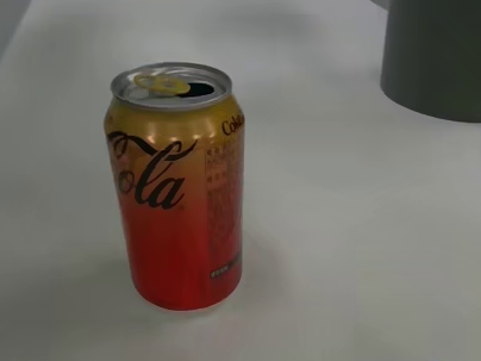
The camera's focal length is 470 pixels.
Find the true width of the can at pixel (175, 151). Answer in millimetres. 60 millimetres
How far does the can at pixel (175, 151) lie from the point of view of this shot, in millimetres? 196 millimetres
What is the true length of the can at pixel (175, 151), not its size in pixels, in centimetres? 13 centimetres
